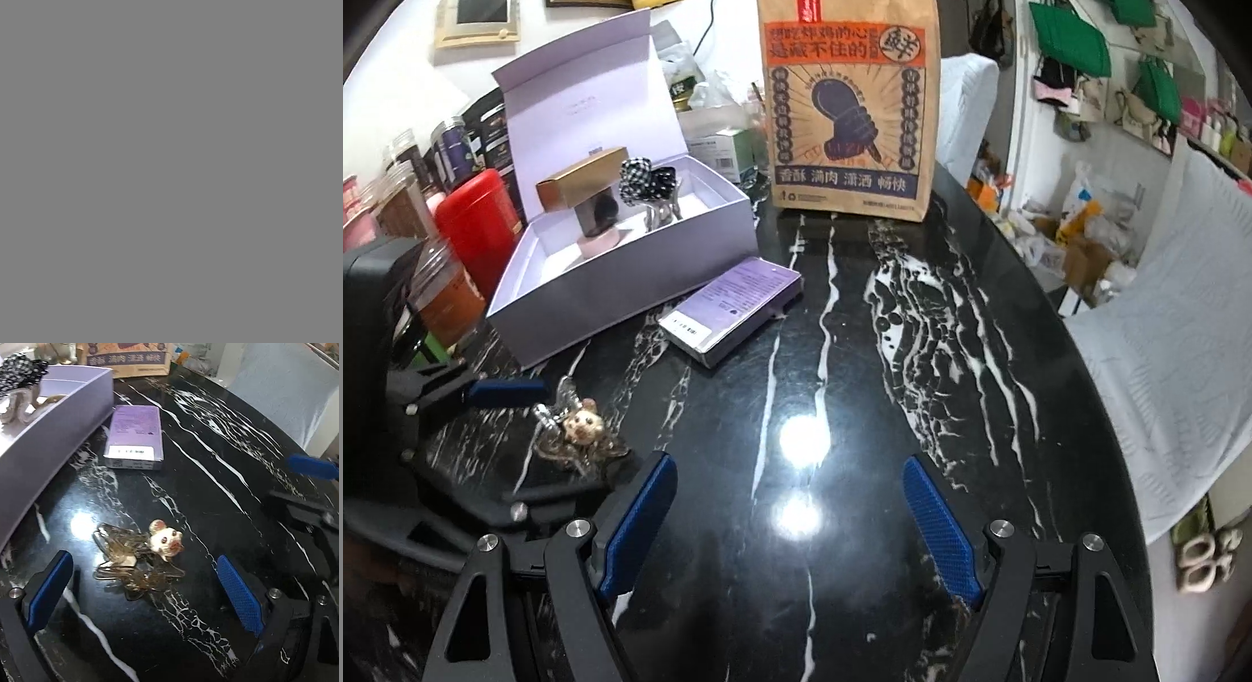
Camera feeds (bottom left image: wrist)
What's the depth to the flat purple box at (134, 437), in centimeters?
17.4 cm or so.
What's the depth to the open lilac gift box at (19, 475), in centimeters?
12.1 cm or so.
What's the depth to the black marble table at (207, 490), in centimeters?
16.6 cm or so.
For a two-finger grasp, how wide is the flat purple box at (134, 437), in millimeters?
Best guess: 51 mm.
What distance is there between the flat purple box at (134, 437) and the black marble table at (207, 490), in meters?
About 0.082 m.
